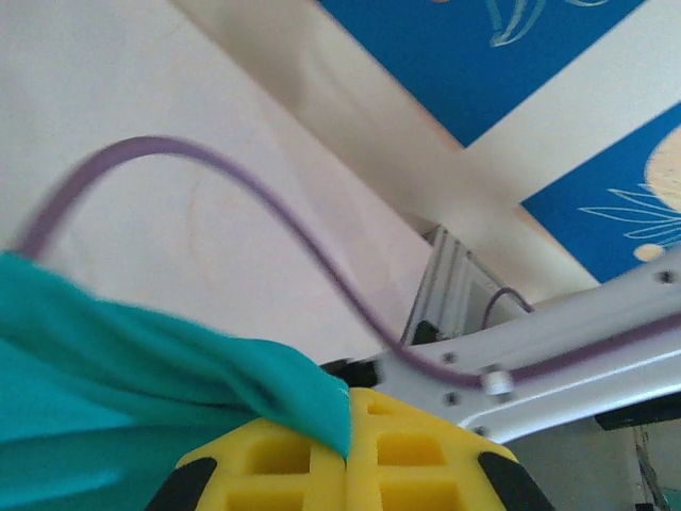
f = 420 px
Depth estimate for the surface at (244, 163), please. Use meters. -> 0.522 meters.
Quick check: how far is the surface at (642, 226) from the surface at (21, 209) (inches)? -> 29.7 inches.
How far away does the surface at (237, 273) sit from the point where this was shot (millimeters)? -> 444 millimeters.
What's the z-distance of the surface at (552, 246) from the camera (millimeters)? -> 677 millimeters.
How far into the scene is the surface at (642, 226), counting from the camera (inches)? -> 23.8 inches.
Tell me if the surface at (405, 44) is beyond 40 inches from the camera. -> No.
